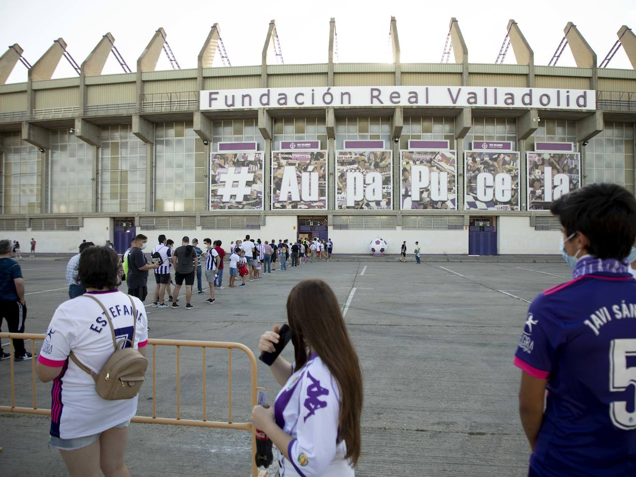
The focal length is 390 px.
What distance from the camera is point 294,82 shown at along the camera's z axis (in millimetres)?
33717

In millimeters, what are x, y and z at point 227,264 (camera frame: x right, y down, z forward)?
(-6543, 1874, 28630)

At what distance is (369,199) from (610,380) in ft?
107

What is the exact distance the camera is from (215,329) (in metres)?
7.59

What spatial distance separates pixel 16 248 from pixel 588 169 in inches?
1909

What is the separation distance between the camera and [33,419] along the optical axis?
4014 mm

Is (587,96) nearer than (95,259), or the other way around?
(95,259)

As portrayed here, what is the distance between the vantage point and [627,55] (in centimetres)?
3460

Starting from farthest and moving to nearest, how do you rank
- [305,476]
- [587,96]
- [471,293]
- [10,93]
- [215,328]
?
[10,93] → [587,96] → [471,293] → [215,328] → [305,476]

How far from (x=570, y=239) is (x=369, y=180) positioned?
32413 millimetres

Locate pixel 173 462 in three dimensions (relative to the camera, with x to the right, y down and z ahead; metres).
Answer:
(-1.16, 1.80, 3.17)

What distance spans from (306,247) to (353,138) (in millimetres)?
11742

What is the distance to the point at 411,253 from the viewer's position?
3366cm

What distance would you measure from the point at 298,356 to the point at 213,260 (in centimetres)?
1104

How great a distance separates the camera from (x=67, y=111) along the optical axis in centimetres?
3577

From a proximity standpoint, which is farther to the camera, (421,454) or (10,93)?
(10,93)

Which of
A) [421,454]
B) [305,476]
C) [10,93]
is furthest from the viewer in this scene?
[10,93]

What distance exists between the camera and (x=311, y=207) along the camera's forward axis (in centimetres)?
3392

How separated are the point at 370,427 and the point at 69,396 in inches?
99.5

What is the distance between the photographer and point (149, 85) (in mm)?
34834

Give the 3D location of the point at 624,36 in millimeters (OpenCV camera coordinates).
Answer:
(27918, -18401, 34514)

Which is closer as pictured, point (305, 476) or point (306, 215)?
point (305, 476)

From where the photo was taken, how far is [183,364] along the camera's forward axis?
17.9 ft
